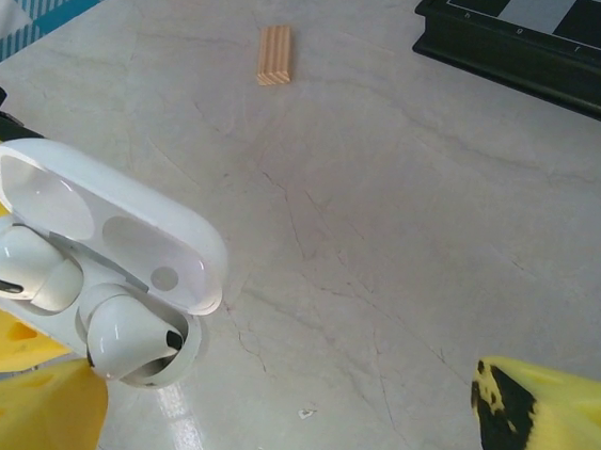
**If the wrist turned the camera away from the white charging case near column 129, row 236, would it be turning left or right?**
right

**For a person standing where the camera is and facing the same way, which hand, left or right, is farther from the white charging case near column 129, row 236?**
right

**If the wrist turned the camera away from the chessboard near column 541, row 29, would it be turning right or left?**
left

